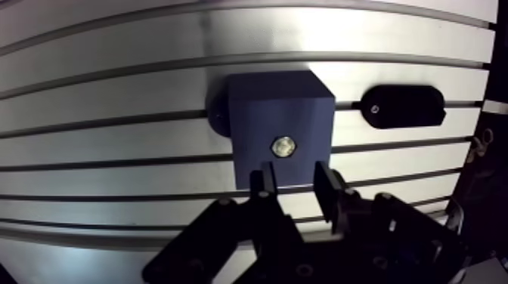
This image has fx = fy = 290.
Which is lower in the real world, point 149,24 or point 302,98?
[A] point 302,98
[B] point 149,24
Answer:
B
